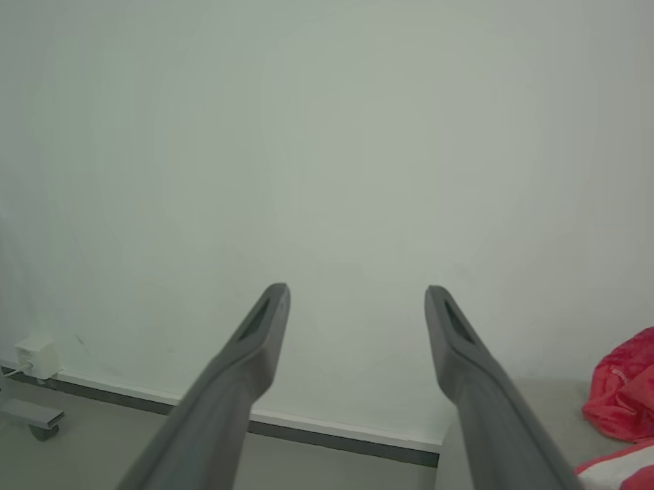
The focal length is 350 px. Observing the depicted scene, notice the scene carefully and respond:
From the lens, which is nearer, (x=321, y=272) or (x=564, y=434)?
(x=564, y=434)

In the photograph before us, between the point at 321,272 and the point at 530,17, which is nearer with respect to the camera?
the point at 530,17

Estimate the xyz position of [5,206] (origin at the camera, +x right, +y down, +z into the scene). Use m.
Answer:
(-0.738, -0.086, 0.838)

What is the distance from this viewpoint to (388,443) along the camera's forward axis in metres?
0.676

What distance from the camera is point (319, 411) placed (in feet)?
2.367

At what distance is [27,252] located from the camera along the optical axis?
0.855 m

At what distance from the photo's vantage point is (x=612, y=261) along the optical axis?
471 mm

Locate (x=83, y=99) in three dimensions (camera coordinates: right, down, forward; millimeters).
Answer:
(-453, -271, 692)

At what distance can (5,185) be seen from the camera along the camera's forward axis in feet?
2.686

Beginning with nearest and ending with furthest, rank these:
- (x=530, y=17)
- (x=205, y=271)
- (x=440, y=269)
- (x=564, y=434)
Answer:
(x=564, y=434), (x=530, y=17), (x=440, y=269), (x=205, y=271)

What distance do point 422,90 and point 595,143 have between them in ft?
0.829

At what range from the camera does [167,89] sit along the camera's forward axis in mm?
632

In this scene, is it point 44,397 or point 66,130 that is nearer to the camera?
point 66,130

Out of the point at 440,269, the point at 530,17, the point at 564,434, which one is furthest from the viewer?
the point at 440,269

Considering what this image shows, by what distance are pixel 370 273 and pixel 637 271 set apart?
41.8 cm

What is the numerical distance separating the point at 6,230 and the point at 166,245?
1.491ft

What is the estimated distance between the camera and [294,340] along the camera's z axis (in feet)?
2.260

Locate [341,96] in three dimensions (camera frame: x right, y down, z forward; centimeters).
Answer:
(2.2, -22.7, 54.3)

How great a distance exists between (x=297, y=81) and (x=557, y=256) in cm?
48.8

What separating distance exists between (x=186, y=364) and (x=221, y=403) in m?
0.827

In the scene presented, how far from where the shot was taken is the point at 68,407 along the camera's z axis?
90.3 centimetres

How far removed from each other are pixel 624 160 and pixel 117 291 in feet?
3.205

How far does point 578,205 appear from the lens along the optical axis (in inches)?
18.53
